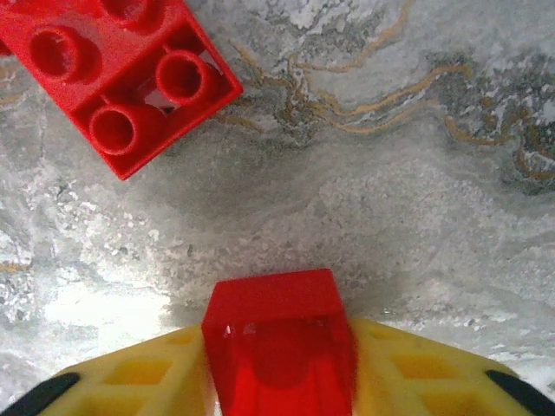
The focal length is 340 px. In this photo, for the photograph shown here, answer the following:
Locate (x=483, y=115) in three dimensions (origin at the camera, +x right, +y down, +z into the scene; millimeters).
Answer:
(52, -24, 86)

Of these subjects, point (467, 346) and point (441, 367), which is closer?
point (441, 367)

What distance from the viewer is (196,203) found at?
0.091 metres

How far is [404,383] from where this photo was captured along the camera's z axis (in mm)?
59

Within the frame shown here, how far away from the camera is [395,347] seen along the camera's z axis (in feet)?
0.238

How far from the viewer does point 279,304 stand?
0.081 m

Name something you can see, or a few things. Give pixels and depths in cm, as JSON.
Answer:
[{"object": "marbled tabletop", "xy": [390, 199], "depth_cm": 9.1}, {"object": "red brick", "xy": [279, 342], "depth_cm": 7.6}]

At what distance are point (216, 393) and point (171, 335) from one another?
0.070 feet

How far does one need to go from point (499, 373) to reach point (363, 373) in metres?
0.026

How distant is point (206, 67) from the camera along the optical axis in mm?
60

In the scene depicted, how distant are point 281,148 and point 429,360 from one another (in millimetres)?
59

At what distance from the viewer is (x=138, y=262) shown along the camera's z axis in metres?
0.095

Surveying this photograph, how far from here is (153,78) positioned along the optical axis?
7.2cm

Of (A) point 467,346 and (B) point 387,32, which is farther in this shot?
(A) point 467,346

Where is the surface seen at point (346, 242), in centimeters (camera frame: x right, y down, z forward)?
(1.9, 0.9, 9.5)

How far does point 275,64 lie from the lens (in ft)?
0.267

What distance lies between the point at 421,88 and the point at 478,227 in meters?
0.042
